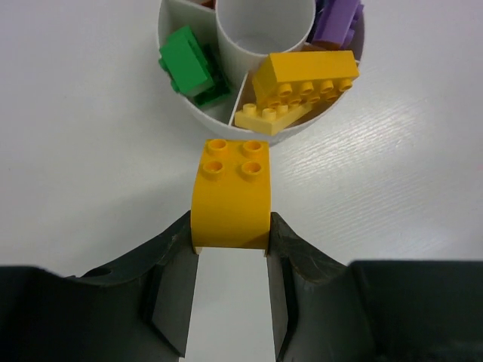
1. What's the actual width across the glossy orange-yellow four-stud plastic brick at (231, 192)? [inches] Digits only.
1.2
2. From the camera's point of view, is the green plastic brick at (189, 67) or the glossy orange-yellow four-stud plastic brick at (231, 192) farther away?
green plastic brick
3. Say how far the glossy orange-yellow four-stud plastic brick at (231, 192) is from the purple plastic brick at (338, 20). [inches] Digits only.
5.4
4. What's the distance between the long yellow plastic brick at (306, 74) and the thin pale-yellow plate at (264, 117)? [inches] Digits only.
1.5
